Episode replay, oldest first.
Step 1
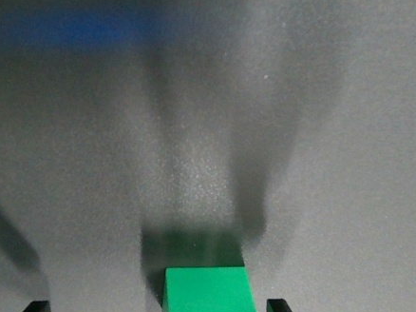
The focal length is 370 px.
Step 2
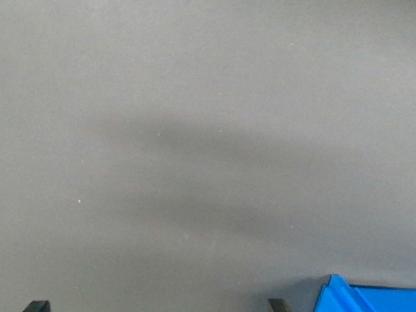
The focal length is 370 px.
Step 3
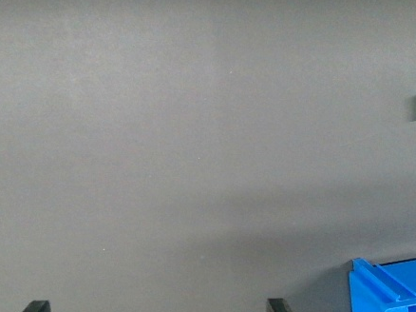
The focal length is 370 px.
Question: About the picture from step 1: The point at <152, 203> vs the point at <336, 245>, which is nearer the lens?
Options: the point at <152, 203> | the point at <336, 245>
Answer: the point at <152, 203>

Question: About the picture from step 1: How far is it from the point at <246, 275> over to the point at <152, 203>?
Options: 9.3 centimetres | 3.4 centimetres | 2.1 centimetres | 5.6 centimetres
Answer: 5.6 centimetres

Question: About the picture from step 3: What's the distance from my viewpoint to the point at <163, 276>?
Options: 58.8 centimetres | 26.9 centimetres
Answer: 58.8 centimetres

